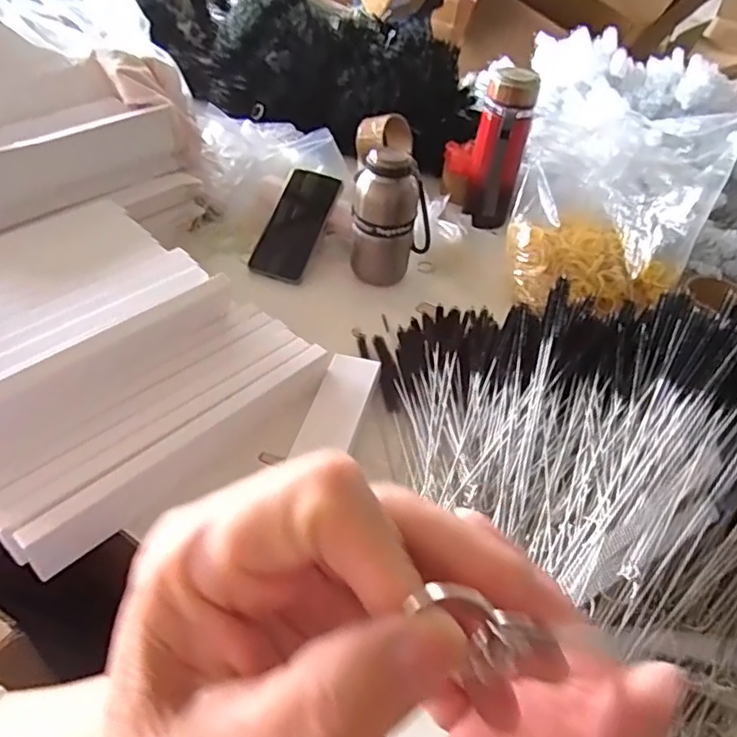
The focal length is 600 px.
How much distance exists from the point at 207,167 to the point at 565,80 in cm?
58.8

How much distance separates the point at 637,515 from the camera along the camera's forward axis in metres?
0.444

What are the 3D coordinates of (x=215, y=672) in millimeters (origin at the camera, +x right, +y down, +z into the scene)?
(-37, 73, 142)

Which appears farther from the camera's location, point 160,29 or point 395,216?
point 160,29

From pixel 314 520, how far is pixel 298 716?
0.131 feet

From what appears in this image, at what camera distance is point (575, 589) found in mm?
414

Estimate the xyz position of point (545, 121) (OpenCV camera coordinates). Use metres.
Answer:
(0.222, -0.310, 0.746)

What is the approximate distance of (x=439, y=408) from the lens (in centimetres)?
57.6

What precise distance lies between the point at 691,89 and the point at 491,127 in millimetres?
308

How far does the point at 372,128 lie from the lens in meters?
0.873

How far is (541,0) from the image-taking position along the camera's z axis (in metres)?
1.978

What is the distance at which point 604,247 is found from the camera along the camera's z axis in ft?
2.369

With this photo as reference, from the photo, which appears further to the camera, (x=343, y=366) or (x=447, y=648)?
(x=343, y=366)

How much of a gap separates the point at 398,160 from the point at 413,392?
10.40 inches

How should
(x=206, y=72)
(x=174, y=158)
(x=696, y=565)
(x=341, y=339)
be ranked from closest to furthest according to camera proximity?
1. (x=696, y=565)
2. (x=341, y=339)
3. (x=174, y=158)
4. (x=206, y=72)

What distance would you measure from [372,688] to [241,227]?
76.1cm

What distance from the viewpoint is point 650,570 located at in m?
0.420

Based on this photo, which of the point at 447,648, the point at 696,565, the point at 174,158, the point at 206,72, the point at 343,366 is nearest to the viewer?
the point at 447,648

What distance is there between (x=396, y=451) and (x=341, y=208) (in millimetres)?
370

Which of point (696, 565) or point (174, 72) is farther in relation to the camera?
point (174, 72)

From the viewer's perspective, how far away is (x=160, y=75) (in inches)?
31.25

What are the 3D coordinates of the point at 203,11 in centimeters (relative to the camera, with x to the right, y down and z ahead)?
(-36.2, -78.5, 131.0)

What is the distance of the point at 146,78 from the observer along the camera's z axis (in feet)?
2.512
